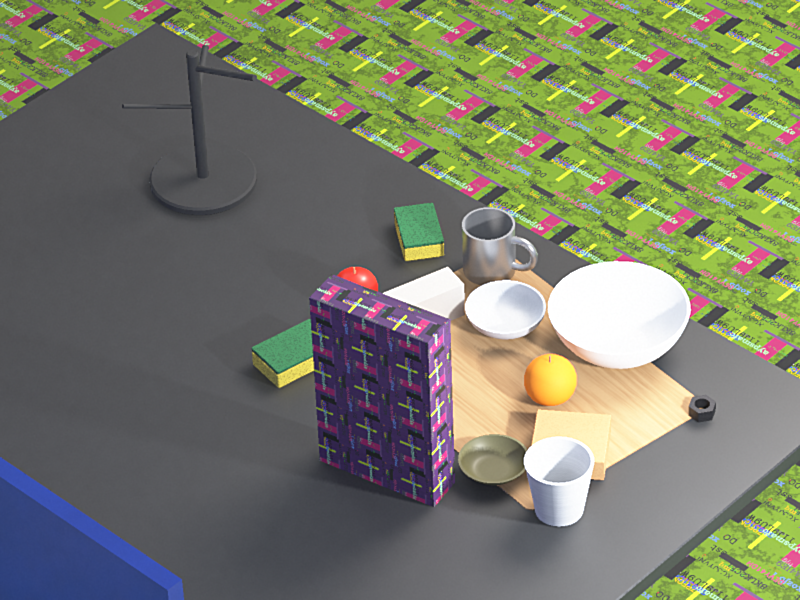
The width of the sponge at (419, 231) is 6 cm.
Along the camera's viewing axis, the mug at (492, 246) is 462 cm out.
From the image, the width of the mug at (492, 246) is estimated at 8 cm.
